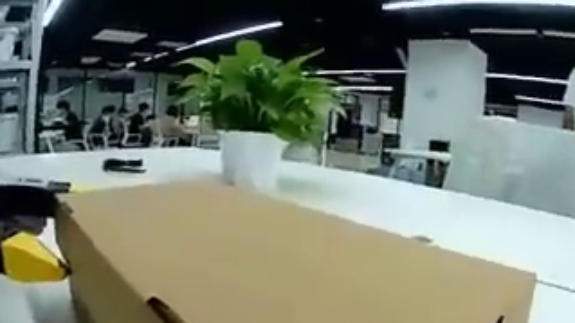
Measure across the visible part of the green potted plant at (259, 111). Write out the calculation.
Real span ≈ 25.6 cm
Edge pixels: (219, 132), (322, 79)
Span in pixels = √((322 - 219)² + (132 - 79)²) = 116 px
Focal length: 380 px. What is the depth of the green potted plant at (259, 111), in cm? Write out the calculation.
Distance = focal length · real span / span in pixels = 380 · 25.6 / 116 = 83.9 cm
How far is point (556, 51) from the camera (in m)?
4.266
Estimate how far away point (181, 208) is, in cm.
23.9
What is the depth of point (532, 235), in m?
0.621
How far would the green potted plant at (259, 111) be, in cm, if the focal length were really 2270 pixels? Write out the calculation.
Distance = focal length · real span / span in pixels = 2270 · 25.6 / 116 = 501.0 cm
